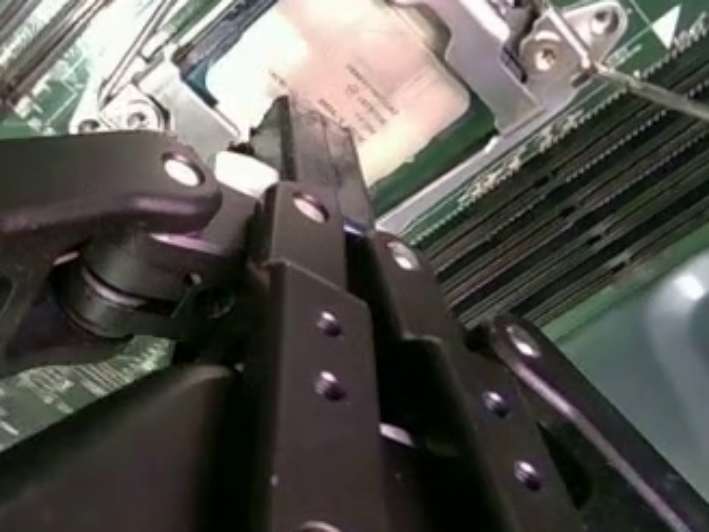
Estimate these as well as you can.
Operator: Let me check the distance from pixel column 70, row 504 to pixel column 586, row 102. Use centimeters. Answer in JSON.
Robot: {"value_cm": 15.1}
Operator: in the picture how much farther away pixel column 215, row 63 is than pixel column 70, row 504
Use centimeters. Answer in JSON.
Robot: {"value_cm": 10.3}
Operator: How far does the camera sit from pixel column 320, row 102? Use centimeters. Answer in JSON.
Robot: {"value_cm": 17.5}
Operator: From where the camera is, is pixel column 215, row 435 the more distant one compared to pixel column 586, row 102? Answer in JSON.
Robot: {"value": false}
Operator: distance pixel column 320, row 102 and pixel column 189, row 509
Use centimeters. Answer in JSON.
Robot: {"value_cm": 11.5}
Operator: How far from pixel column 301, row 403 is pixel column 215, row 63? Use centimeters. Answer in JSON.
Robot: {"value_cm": 10.6}
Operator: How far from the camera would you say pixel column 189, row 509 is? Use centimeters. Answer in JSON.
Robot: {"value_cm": 7.4}
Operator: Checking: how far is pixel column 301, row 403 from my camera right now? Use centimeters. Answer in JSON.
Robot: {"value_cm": 8.2}
